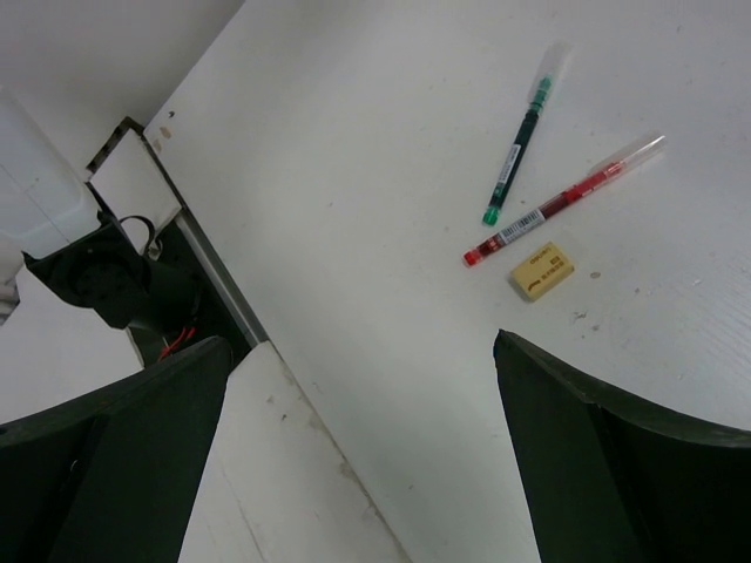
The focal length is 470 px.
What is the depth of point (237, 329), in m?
0.413
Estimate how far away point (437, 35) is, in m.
0.395
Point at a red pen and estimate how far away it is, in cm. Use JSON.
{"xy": [642, 149], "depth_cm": 28.7}
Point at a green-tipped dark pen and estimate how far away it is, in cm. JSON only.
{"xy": [554, 59], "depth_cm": 33.4}
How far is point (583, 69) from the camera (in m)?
0.321
